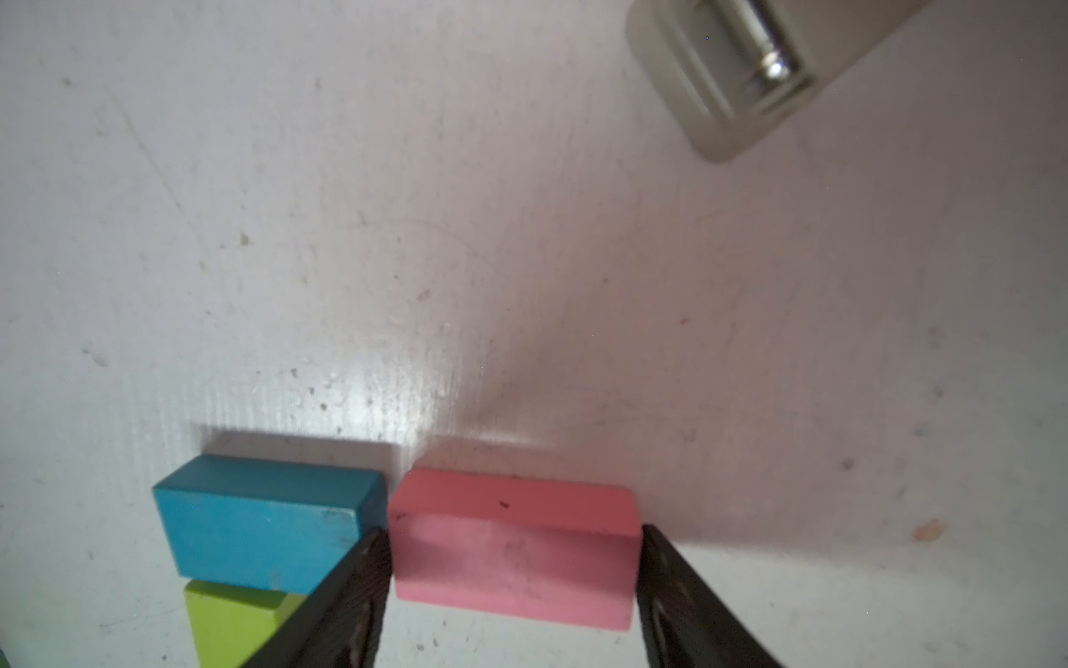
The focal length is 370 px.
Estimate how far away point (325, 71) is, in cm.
7.8
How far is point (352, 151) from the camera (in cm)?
8.2
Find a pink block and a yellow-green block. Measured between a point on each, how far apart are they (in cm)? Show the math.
Pink block: pixel (509, 546), depth ≈ 8.7 cm
Yellow-green block: pixel (235, 615), depth ≈ 11.2 cm
Offset across the image ≈ 8.9 cm
Depth offset = 11.2 - 8.7 = 2.5 cm
Total distance = √(offset across the image² + depth offset²) = √(8.9² + 2.5²) = 9.2 cm
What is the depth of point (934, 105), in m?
0.07
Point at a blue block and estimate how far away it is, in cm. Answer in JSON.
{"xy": [261, 522], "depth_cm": 9.8}
